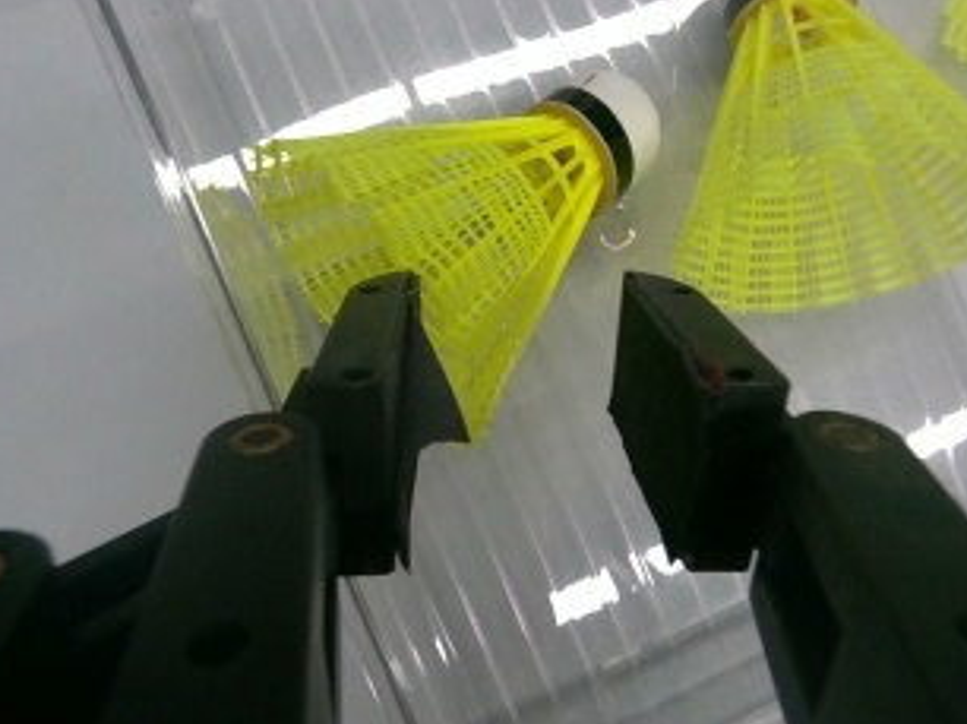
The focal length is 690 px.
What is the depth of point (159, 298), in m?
0.15
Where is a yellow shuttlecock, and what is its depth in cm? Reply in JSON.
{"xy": [861, 184], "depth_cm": 15.3}
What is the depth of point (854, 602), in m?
0.06
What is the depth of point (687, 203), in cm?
16.6
